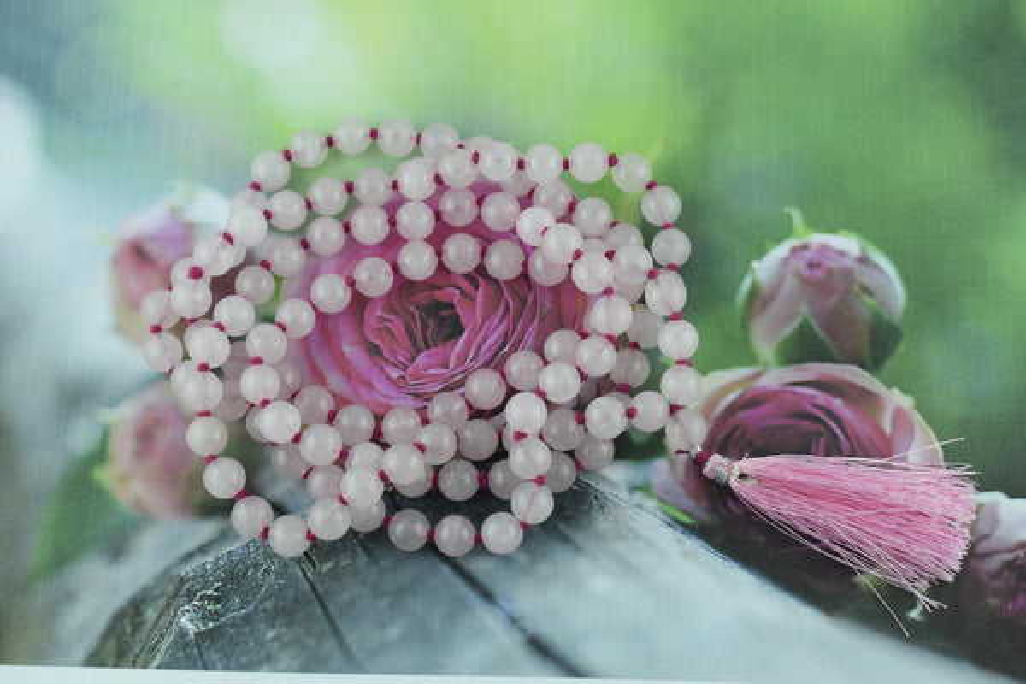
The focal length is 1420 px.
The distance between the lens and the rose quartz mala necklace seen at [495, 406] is 272 mm.
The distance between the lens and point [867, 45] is 291 mm.
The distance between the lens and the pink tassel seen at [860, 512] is 267 mm.
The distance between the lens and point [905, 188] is 287 mm.
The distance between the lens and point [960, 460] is 276 mm.
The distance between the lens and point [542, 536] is 272 mm.
